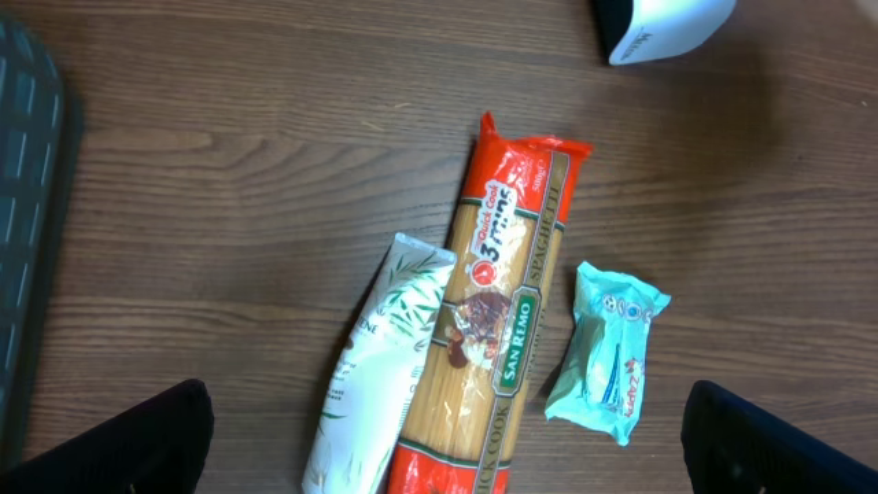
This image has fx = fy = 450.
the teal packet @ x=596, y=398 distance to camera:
30.9 centimeters
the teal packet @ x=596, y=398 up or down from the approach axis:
down
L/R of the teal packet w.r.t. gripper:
right
